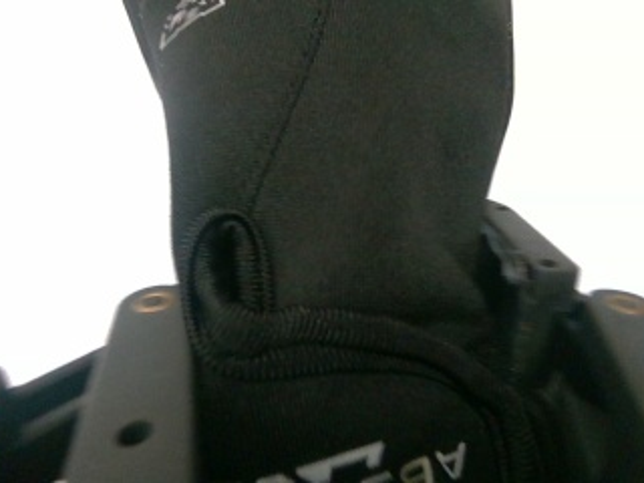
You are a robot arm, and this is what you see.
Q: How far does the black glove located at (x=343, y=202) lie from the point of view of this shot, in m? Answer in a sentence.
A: The depth of the black glove located at (x=343, y=202) is 0.074 metres.
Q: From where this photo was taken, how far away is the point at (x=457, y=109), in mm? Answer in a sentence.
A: The range from the camera to the point at (x=457, y=109) is 78 millimetres.
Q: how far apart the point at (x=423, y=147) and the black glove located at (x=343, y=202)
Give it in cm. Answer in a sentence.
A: In the real scene, the point at (x=423, y=147) and the black glove located at (x=343, y=202) are separated by 1.7 centimetres, point to point.
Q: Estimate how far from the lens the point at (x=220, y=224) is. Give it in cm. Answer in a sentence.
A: The point at (x=220, y=224) appears at a camera distance of 7.2 centimetres.
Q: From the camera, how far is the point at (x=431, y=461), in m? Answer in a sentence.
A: The estimated depth of the point at (x=431, y=461) from the camera is 0.072 metres.
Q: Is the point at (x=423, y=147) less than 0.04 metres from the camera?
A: No.
